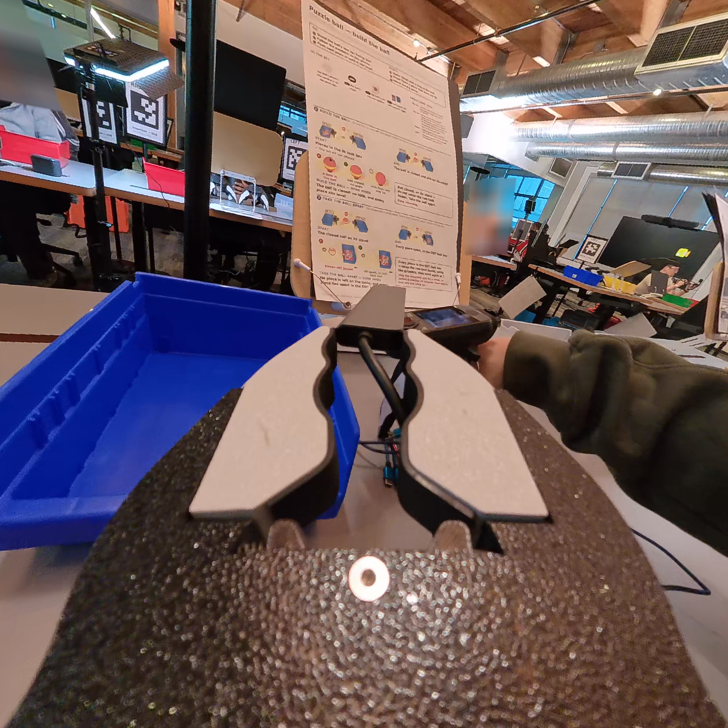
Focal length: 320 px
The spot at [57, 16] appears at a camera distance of 4.6 meters.
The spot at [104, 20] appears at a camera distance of 4.9 meters.
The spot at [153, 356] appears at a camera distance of 0.4 meters.
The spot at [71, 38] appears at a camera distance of 4.7 meters.
